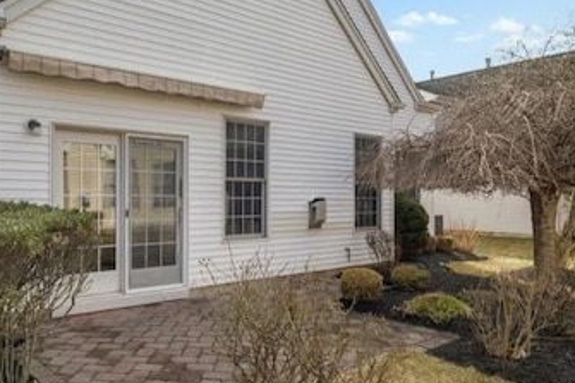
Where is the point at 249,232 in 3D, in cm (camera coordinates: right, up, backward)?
(-63, -64, -881)

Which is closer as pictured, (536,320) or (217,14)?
(536,320)

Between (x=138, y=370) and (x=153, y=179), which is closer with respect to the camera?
(x=138, y=370)

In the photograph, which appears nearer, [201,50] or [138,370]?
[138,370]

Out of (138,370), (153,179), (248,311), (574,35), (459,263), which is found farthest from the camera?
(574,35)

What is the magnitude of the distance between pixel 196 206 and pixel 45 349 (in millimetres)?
3153

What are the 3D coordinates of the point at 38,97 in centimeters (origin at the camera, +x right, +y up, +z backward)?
(-296, 112, -603)

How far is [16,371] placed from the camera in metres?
3.87

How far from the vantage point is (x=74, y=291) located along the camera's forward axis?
4.28 m

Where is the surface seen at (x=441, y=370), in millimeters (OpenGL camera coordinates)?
(1358, -1591, -5342)

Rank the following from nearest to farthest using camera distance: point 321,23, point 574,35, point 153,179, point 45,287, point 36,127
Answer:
point 45,287 → point 36,127 → point 153,179 → point 321,23 → point 574,35

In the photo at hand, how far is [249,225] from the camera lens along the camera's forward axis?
881cm

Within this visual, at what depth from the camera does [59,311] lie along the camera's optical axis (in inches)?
240

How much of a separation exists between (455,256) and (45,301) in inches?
418

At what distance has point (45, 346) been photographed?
5112 mm

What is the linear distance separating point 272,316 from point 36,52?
4.79 metres

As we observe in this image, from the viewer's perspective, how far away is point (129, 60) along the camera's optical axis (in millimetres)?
6936

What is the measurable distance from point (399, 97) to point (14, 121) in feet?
28.6

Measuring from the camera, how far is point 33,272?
12.1 feet

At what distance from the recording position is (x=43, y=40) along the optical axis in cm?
607

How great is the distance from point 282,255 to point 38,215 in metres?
5.64

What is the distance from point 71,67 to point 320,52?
5.07 metres

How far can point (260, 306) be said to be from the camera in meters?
3.03
